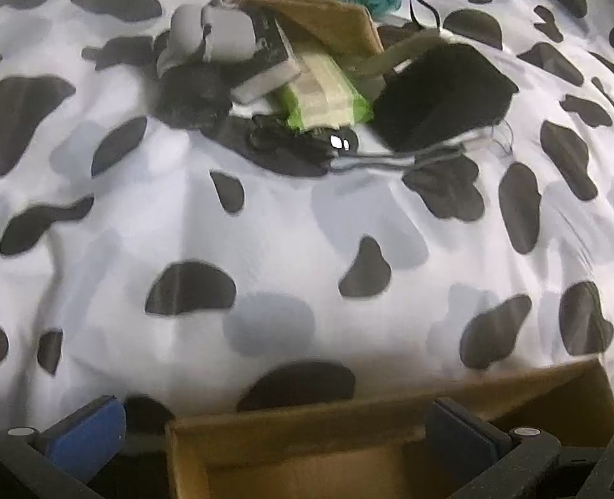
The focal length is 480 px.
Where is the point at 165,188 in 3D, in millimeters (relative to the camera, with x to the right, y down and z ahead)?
(-79, -35, 255)

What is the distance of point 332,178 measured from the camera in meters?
0.294

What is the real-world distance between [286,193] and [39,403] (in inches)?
7.19

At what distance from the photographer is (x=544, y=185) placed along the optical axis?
1.145ft

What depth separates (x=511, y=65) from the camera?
43.2cm

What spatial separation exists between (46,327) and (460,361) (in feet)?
0.806

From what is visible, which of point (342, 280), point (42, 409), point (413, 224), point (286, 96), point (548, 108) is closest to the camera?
point (42, 409)

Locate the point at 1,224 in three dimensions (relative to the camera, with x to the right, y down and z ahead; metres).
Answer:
(-0.172, -0.018, 0.229)

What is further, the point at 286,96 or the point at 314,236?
the point at 286,96

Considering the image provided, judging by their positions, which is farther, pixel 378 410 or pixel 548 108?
pixel 548 108

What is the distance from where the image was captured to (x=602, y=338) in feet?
1.071

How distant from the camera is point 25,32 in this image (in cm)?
32.1

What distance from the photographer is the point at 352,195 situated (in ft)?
0.955

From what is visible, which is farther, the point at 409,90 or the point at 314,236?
the point at 409,90

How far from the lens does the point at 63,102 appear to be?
286mm

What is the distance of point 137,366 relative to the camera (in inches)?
9.25

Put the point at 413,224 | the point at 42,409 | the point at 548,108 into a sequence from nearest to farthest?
the point at 42,409 → the point at 413,224 → the point at 548,108

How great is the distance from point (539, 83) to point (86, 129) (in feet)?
1.399

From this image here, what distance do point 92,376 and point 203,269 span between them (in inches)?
3.33

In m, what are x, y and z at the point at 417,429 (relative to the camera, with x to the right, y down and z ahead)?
(0.068, 0.108, 0.267)

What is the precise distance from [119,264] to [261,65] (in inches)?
6.63

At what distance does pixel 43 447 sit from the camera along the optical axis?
86 mm

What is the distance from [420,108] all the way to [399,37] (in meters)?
0.146
